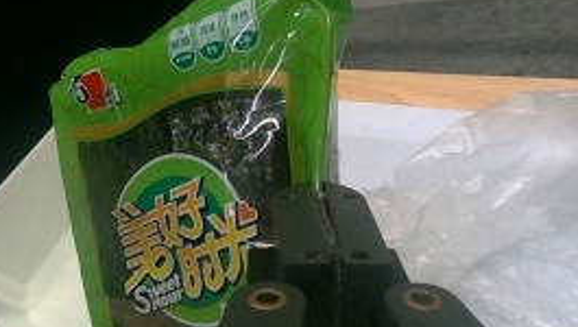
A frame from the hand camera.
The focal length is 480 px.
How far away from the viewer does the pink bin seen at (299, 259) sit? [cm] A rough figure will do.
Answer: I'd need a view that shows the pink bin, and this one doesn't.
distance the point at (160, 116) and the point at (160, 275)
[cm] A rough figure will do.
Answer: About 5 cm.
Depth to the packet seen at (201, 206), please. [cm] A rough figure will do.
Answer: About 13 cm.
Compared with the point at (441, 301), is the point at (195, 168) closer to the camera? Reply YES or NO.
Answer: NO.
